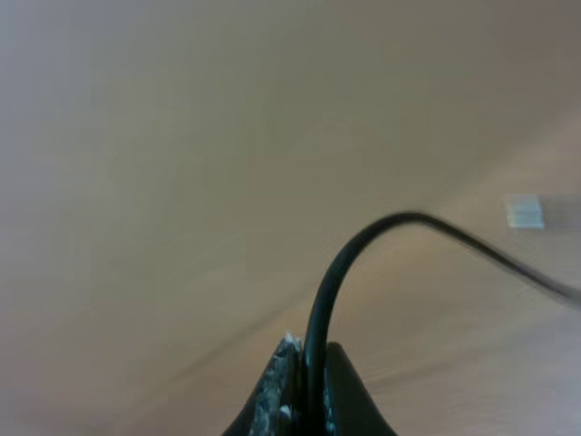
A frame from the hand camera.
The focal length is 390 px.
Prompt: Please report the distance between the lens and pixel (512,350).
Options: 9.8 cm | 30.1 cm | 14.2 cm | 20.7 cm
Response: 30.1 cm

Prompt: How far apart, point to point, are pixel (482,85) and pixel (190,223)?
Options: 204.3 cm | 114.8 cm | 36.3 cm | 64.5 cm
Response: 36.3 cm

Prompt: Q: distance between pixel (524,369) and pixel (303,377)?
Options: 16.8 cm | 9.9 cm | 48.6 cm | 28.6 cm
Response: 28.6 cm

Prompt: hey which is further back, pixel (190,223) or pixel (404,55)
Options: pixel (404,55) | pixel (190,223)
Response: pixel (190,223)

